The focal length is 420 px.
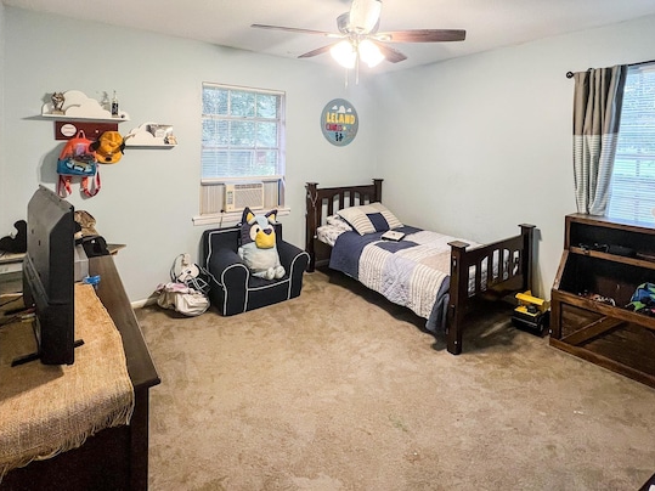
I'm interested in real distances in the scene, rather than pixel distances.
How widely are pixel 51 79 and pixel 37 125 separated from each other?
14.3 inches

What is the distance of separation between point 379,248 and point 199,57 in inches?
93.2

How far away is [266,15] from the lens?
2977mm

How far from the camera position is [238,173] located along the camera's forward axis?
4284 millimetres

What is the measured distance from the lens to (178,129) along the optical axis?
147 inches

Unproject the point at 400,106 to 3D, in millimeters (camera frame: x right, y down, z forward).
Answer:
(841, -1610, 4903)

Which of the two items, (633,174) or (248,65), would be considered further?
(248,65)

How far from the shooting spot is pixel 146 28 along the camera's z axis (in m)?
3.39

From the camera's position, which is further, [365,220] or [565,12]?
[365,220]

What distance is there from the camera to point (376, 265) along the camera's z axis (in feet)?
12.6

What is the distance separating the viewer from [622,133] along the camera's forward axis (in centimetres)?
320

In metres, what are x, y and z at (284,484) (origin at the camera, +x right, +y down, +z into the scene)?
(-0.19, 1.05, 1.85)

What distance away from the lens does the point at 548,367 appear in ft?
9.47

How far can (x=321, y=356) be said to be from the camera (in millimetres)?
2996

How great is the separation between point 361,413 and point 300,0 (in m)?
2.54

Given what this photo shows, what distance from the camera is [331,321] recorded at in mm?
3595

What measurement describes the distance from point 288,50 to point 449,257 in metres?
2.44

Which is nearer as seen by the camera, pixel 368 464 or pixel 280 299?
pixel 368 464

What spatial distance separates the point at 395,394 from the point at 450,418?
0.35 m

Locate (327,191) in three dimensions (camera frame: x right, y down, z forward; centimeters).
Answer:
(0, -61, 477)

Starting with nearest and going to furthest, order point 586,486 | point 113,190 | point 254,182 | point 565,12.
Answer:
point 586,486 → point 565,12 → point 113,190 → point 254,182

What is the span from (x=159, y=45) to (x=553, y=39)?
10.7 ft

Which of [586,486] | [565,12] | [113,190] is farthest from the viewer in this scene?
[113,190]
